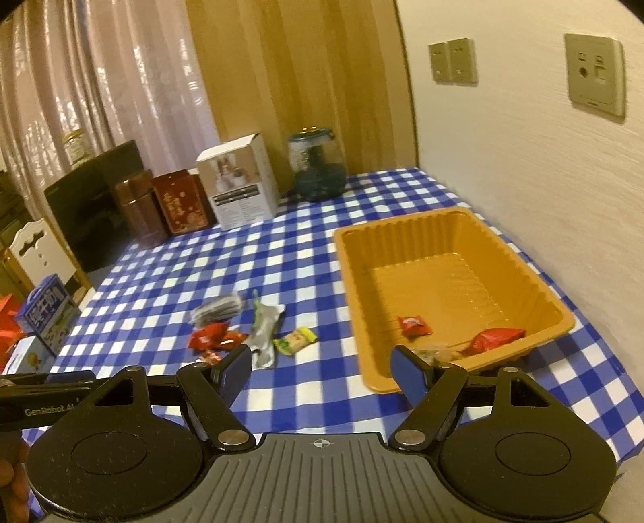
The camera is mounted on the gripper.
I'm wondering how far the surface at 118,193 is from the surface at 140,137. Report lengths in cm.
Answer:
roughly 107.4 centimetres
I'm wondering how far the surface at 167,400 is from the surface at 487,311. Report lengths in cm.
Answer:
roughly 36.2 centimetres
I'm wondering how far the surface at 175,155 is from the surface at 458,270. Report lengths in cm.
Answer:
roughly 160.2 centimetres
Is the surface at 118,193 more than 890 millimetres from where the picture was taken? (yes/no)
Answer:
no
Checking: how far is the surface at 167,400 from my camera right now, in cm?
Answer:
roughly 7.9 centimetres
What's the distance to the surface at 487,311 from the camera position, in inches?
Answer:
roughly 13.2 inches
